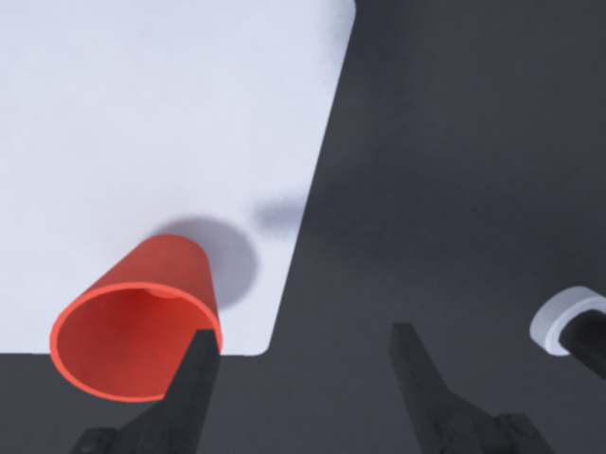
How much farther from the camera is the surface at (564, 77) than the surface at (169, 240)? Roughly 1.4in
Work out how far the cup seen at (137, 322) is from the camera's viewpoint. Roughly 7.9in
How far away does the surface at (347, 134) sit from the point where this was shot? Roughly 8.5in
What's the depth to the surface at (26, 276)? Roughly 8.0in
